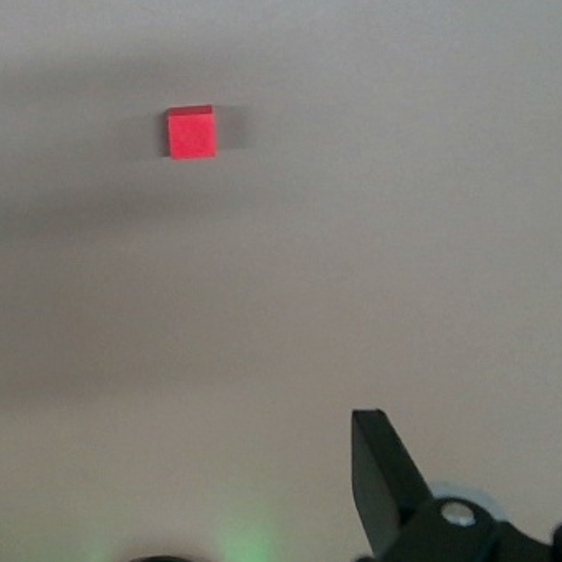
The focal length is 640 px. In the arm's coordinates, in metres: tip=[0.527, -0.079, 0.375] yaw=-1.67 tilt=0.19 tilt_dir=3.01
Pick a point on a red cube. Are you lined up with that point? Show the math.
Red cube: at (190, 123)
Spot straight below the gripper: (191, 134)
Gap right in the picture ≈ -0.001 m
Gap up in the picture ≈ 0.009 m
Picture right, in the arm's axes = (cos(yaw), sin(yaw)) = (cos(-1.67), sin(-1.67)) = (-0.099, -0.995)
Picture up, in the arm's axes = (-sin(yaw), cos(yaw)) = (0.995, -0.099)
Move = gap right × picture right + gap up × picture up = -0.001 × (-0.099, -0.995) + 0.009 × (0.995, -0.099) = (0.009, 0.000) m
New position = tip + move = (0.527, -0.079) + (0.009, 0.000) = (0.536, -0.079) m
Length of the move = √(0.009² + 0.000²) = 0.009 m
Lined up (within 0.02 m)? 0.009 < 0.02, so yes
